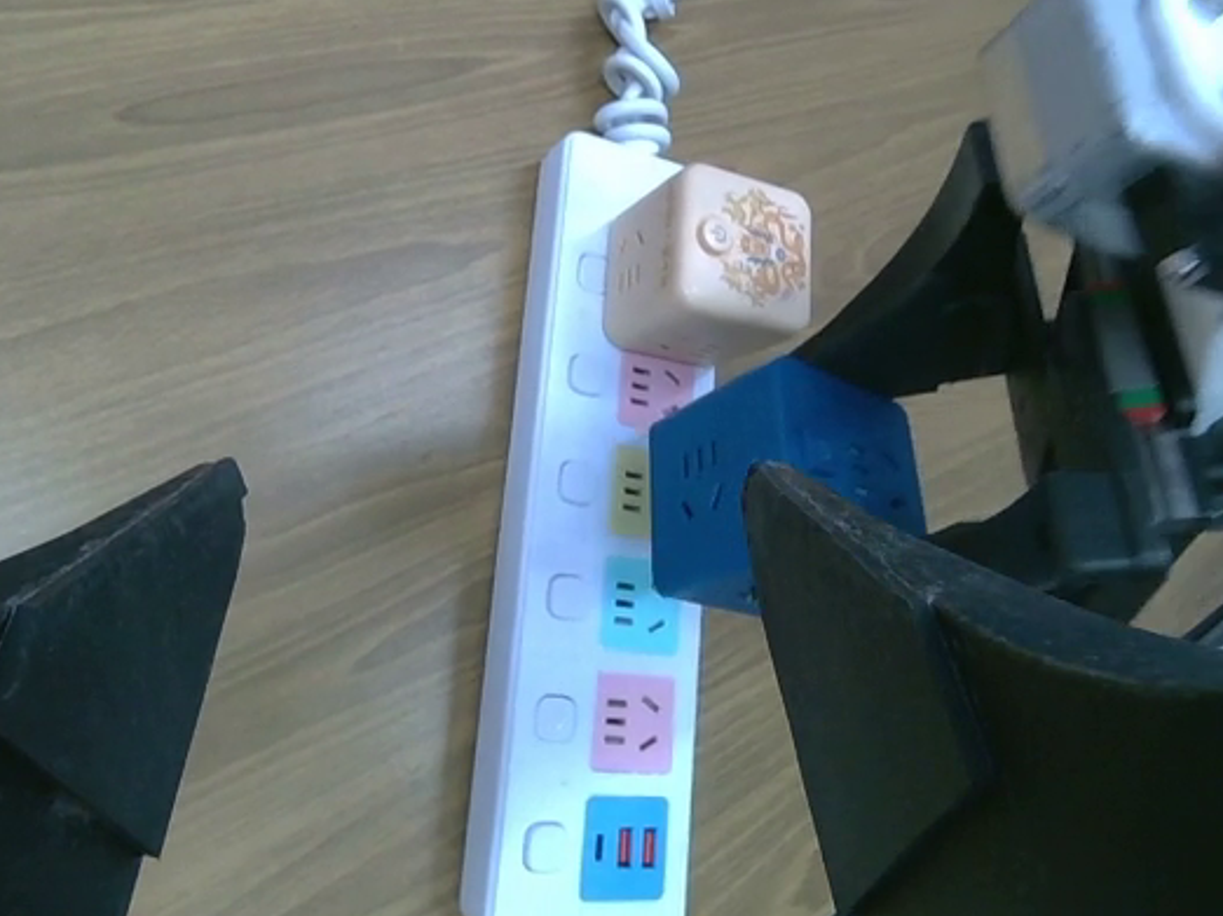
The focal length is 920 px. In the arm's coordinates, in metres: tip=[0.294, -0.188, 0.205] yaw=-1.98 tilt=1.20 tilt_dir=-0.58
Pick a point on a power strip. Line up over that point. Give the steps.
Power strip: pixel (577, 835)
Going straight down, the gripper lands at: (291, 565)
Error right in the picture ≈ 0.098 m
Error up in the picture ≈ -0.090 m
Picture right, in the arm's axes = (cos(yaw), sin(yaw)) = (cos(-1.98), sin(-1.98)) = (-0.398, -0.917)
Picture up, in the arm's axes = (-sin(yaw), cos(yaw)) = (0.917, -0.398)
Move = error right · picture right + error up · picture up = 0.098 · (-0.398, -0.917) + (-0.090) · (0.917, -0.398) = (-0.122, -0.054) m
Goal = tip + move = (0.294, -0.188) + (-0.122, -0.054) = (0.172, -0.242) m
Length of the move = √((-0.122)² + (-0.054)²) = 0.133 m
Already lined up (within 0.02 m)? 0.133 ≥ 0.02, so no
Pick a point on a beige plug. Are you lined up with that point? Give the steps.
Beige plug: pixel (706, 261)
Going straight down, the gripper lands at: (291, 565)
Error right in the picture ≈ 0.118 m
Error up in the picture ≈ 0.098 m
Picture right, in the arm's axes = (cos(yaw), sin(yaw)) = (cos(-1.98), sin(-1.98)) = (-0.398, -0.917)
Picture up, in the arm's axes = (-sin(yaw), cos(yaw)) = (0.917, -0.398)
Move = error right · picture right + error up · picture up = 0.118 · (-0.398, -0.917) + 0.098 · (0.917, -0.398) = (0.043, -0.147) m
Goal = tip + move = (0.294, -0.188) + (0.043, -0.147) = (0.337, -0.335) m
Length of the move = √(0.043² + (-0.147)²) = 0.153 m
Lined up (within 0.02 m)? 0.153 ≥ 0.02, so no
